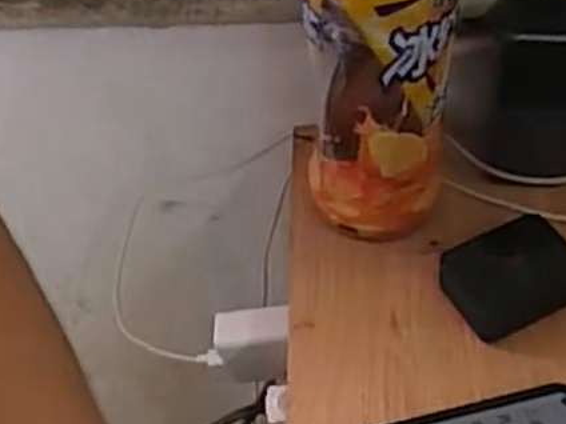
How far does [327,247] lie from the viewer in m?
0.612

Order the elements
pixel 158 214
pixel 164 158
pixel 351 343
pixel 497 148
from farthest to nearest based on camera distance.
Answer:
pixel 158 214 > pixel 164 158 > pixel 497 148 > pixel 351 343

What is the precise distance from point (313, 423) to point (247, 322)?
11.8 centimetres

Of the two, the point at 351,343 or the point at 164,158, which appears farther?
the point at 164,158

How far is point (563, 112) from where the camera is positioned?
58.5cm

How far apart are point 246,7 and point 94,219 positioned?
23.5 cm

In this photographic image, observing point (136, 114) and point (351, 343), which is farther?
point (136, 114)

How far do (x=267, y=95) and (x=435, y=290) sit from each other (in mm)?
181

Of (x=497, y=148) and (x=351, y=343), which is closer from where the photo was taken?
(x=351, y=343)

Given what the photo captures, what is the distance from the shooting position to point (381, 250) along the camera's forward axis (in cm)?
60.7

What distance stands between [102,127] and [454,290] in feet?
0.914

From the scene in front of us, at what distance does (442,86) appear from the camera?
0.530 metres

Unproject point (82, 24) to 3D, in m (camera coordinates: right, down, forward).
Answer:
(-0.127, -0.120, 0.592)

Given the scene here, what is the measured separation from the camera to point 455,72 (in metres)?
0.636

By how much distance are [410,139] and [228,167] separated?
0.197m

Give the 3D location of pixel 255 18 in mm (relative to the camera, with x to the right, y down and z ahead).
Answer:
(-17, -124, 588)

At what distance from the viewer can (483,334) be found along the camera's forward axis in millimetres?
556

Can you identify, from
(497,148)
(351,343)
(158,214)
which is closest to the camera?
(351,343)

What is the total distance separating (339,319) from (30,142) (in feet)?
0.881

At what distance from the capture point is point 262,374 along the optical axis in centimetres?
66.0

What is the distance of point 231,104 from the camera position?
0.652m

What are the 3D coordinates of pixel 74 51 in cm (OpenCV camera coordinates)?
(-13.7, -10.6, 61.2)

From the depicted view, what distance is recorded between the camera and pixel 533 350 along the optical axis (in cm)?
54.8
